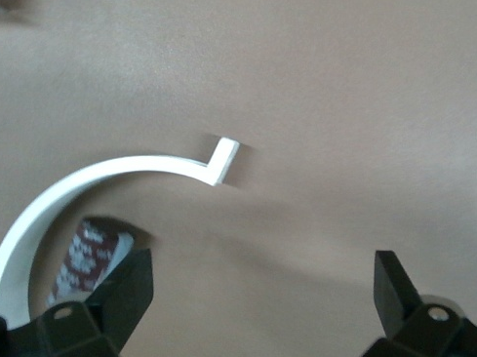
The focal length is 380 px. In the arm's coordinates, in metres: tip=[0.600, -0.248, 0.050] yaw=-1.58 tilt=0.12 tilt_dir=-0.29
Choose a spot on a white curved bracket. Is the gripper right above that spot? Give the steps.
White curved bracket: at (5, 299)
Going straight down, the gripper lands at: (266, 237)
Gap right in the picture ≈ -0.138 m
Gap up in the picture ≈ -0.025 m
Picture right, in the arm's axes = (cos(yaw), sin(yaw)) = (cos(-1.58), sin(-1.58)) = (-0.009, -1.000)
Picture up, in the arm's axes = (-sin(yaw), cos(yaw)) = (1.000, -0.009)
Move = gap right · picture right + gap up · picture up = -0.138 · (-0.009, -1.000) + (-0.025) · (1.000, -0.009) = (-0.024, 0.138) m
Goal = tip + move = (0.600, -0.248) + (-0.024, 0.138) = (0.576, -0.110) m
Length of the move = √((-0.024)² + 0.138²) = 0.140 m
Lined up (within 0.02 m)? 0.140 ≥ 0.02, so no
